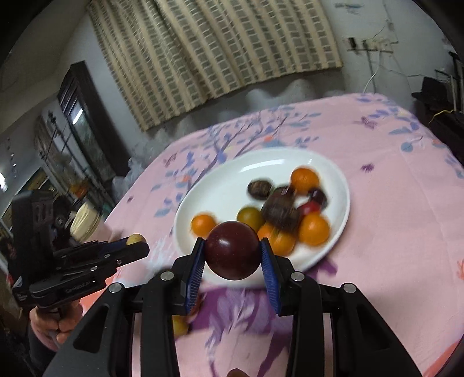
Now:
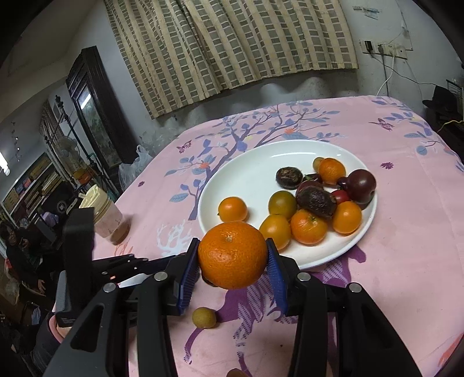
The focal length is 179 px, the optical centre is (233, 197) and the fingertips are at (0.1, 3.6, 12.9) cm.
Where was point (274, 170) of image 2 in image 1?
[248, 182]
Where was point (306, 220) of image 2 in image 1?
[270, 234]
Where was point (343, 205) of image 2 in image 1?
[309, 217]
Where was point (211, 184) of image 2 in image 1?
[187, 200]
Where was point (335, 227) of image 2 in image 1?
[302, 239]
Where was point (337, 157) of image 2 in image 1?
[313, 164]
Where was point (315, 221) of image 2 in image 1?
[279, 235]
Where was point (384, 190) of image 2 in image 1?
[362, 195]
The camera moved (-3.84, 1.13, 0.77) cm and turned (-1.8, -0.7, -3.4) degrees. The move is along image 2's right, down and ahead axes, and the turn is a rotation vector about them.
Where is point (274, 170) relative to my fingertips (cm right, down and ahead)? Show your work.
Match in image 1: (248, 182)
Lens distortion: small
Corrected for the turn = (248, 182) rotated by (1.8, 0.7, 3.4) degrees = (251, 177)
Shift in x = 251 - 274 = -23 px
Pixels from centre = 251 - 233 = 18 px
Depth = (focal length * move right - pixels from centre * move ahead) / shift = (179 * (-3.84) - 18 * 0.77) / (-23) = (-687.36 - 13.86) / (-23) = -701.22 / (-23) = 30.5 cm
Right of the camera ~ 7.2 cm
Down from the camera ~ -4.7 cm
From the fingertips = (right, down, depth) - fingertips = (7.2, -4.7, 30.5) - (0.1, 3.6, 12.9) = (7.1, -8.3, 17.6) cm
If I closed now, would that point be between the fingertips? no
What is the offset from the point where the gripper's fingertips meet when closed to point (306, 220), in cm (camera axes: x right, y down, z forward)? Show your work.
Match in image 1: (270, 234)
Lens distortion: too large to triangulate
Depth by eye ~ 17.7 cm
Right of the camera ~ 7.7 cm
Down from the camera ~ 2.4 cm
From the fingertips = (right, down, depth) - fingertips = (7.7, 2.4, 17.7) - (0.1, 3.6, 12.9) = (7.6, -1.2, 4.8) cm
If I closed now, would that point be between the fingertips? no
